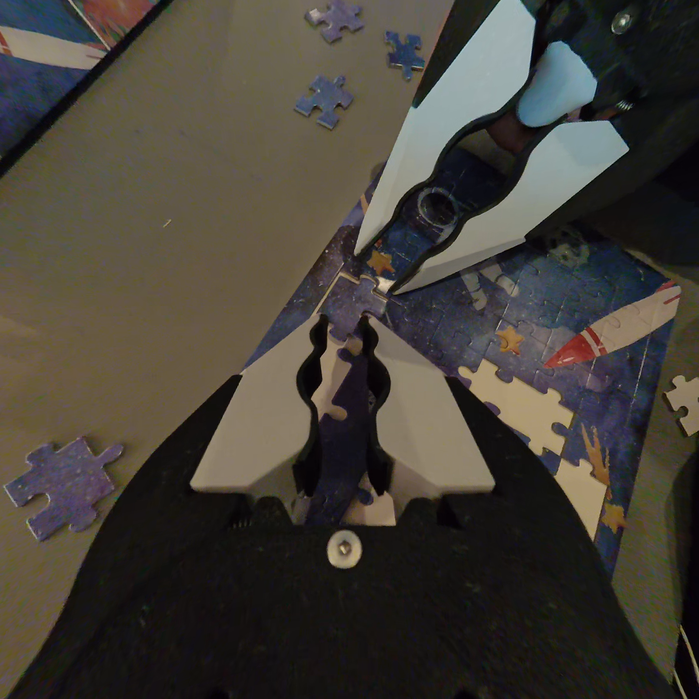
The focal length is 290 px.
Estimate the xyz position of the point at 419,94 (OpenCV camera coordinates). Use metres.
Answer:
(0.027, -0.099, 0.113)

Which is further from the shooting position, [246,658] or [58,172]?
[58,172]

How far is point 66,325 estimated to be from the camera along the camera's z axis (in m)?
0.134

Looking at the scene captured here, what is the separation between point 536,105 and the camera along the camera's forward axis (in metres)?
0.127

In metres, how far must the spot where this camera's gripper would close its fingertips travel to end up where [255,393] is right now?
0.075

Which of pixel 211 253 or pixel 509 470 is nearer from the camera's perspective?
pixel 509 470

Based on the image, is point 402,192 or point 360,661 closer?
point 360,661

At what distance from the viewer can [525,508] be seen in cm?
6.0

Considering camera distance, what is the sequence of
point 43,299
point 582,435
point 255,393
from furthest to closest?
point 582,435 → point 43,299 → point 255,393

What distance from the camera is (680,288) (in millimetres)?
201

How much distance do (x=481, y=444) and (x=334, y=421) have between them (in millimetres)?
82

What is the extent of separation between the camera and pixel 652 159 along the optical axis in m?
0.105

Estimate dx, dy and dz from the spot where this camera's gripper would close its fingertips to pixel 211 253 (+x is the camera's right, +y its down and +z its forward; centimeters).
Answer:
(-7.2, -3.5, 0.0)

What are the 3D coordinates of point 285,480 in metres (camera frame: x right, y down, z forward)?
(-0.014, 0.030, 0.067)

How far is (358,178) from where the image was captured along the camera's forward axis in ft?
0.583

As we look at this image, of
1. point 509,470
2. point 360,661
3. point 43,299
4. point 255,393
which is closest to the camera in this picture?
point 360,661

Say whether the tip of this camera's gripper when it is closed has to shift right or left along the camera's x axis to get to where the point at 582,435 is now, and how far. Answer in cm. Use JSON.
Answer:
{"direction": "right", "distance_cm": 13.1}

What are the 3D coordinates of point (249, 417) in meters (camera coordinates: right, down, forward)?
(-0.027, 0.019, 0.081)

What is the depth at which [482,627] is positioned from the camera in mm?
42

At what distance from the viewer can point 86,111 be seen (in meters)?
0.157

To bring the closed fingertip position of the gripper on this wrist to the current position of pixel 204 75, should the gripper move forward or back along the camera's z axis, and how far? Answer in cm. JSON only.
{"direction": "forward", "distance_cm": 2.2}

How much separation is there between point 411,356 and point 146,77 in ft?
0.719

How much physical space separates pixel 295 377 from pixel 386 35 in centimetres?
25.8

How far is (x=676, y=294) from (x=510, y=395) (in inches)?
5.93

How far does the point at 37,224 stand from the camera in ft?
0.462

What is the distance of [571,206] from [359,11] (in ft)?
0.717

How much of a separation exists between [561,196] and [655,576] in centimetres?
20.0
